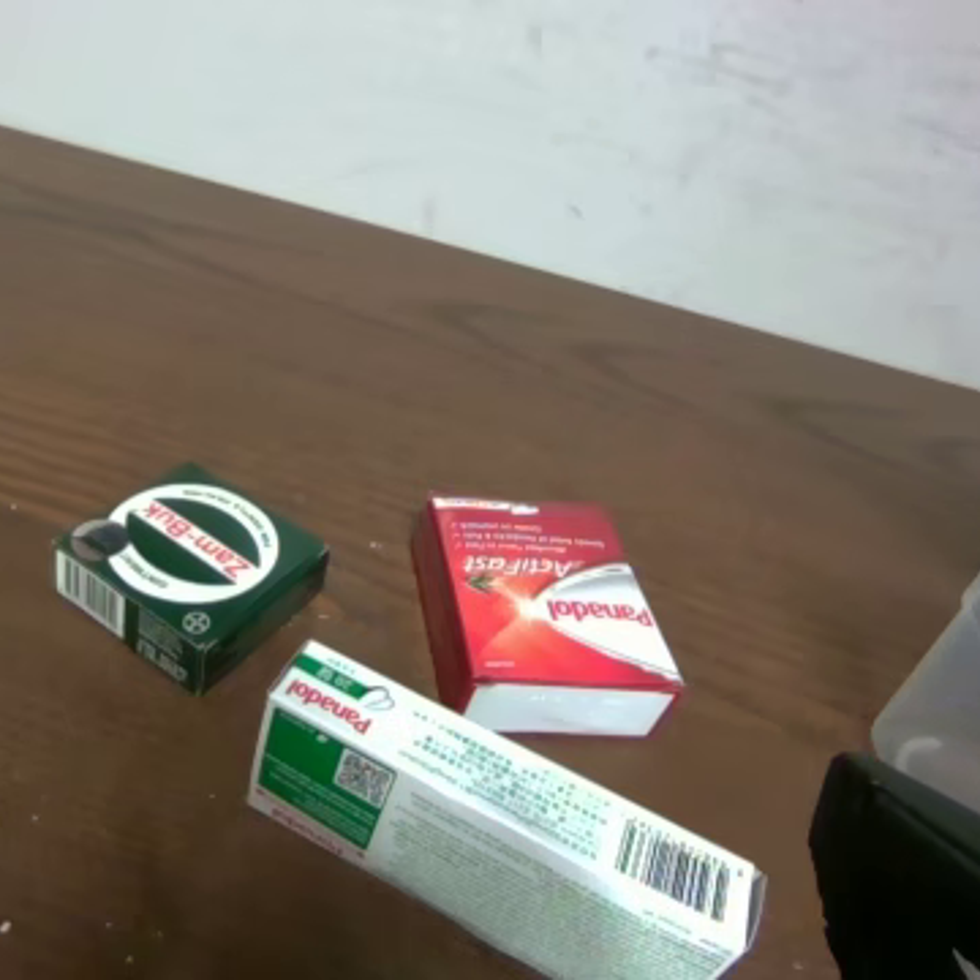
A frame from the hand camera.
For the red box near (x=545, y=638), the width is 7.7 centimeters.
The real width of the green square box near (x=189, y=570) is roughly 6.6 centimeters.
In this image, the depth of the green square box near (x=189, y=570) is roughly 27.9 centimeters.
